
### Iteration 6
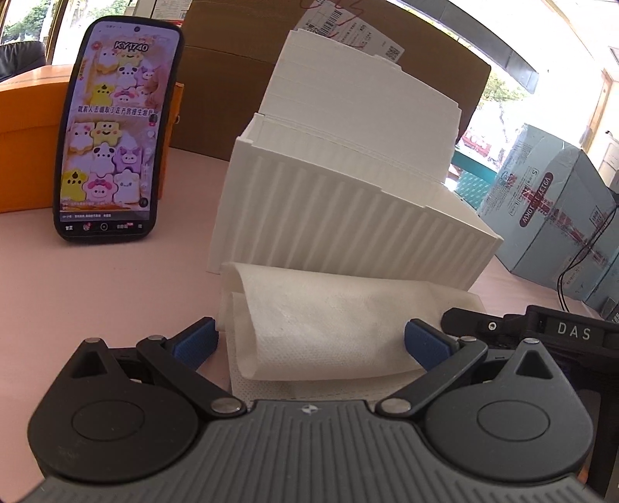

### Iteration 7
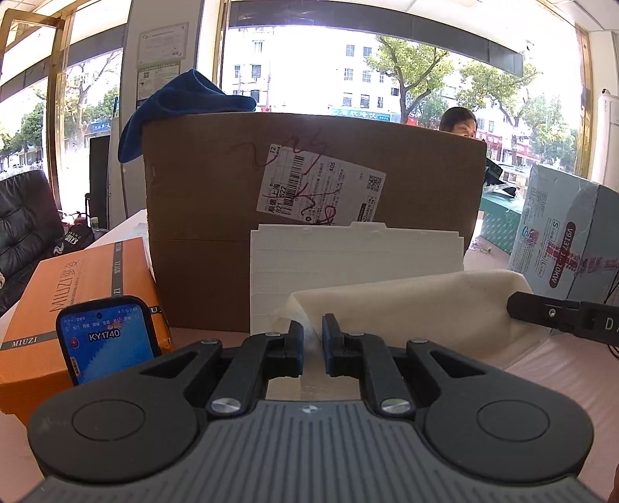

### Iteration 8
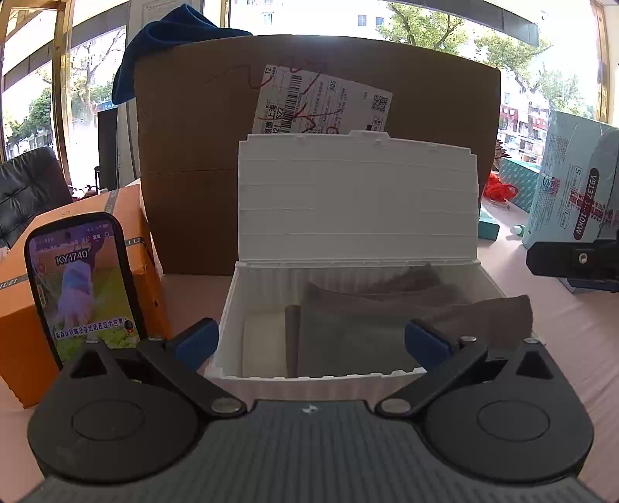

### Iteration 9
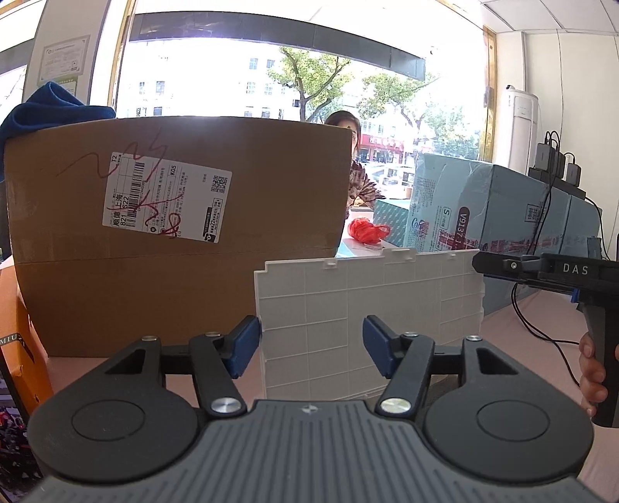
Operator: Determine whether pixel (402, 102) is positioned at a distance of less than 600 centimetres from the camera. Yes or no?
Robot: yes
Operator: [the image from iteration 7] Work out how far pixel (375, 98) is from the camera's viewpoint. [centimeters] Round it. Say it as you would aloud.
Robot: three hundred twenty-two centimetres
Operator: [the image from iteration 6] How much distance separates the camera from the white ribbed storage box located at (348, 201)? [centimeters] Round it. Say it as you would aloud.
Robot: eighteen centimetres
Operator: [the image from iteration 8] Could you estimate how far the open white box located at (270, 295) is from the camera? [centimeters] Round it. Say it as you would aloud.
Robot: twenty-three centimetres
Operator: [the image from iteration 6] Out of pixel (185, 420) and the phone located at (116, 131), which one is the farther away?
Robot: the phone located at (116, 131)
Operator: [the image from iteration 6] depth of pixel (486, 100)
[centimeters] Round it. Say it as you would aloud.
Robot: three hundred six centimetres
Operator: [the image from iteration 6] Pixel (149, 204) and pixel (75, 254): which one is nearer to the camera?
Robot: pixel (75, 254)
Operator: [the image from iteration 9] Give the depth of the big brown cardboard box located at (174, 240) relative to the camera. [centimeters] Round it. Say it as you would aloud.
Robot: twenty-eight centimetres
